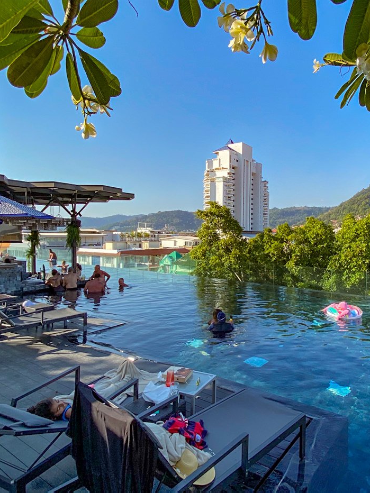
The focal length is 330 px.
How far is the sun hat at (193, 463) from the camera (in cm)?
239.6
